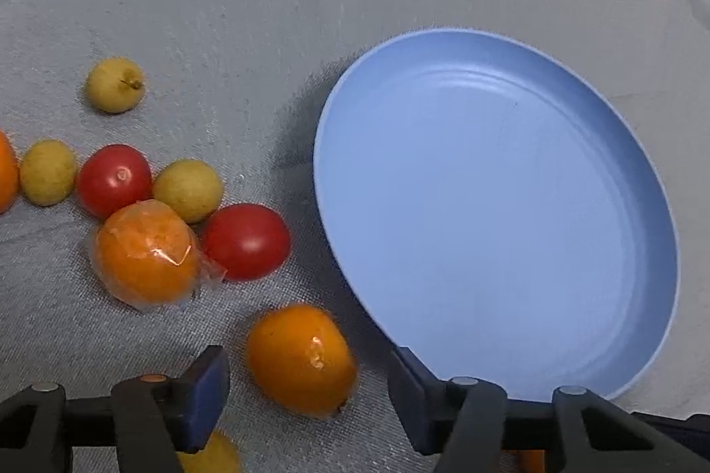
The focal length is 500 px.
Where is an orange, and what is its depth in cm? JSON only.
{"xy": [301, 359], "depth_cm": 16.1}
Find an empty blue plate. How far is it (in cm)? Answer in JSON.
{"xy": [497, 218], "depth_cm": 22.8}
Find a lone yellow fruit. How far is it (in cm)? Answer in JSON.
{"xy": [115, 83], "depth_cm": 20.3}
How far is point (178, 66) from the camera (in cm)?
23.5
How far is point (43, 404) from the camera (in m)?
0.08
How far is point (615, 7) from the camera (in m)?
0.33
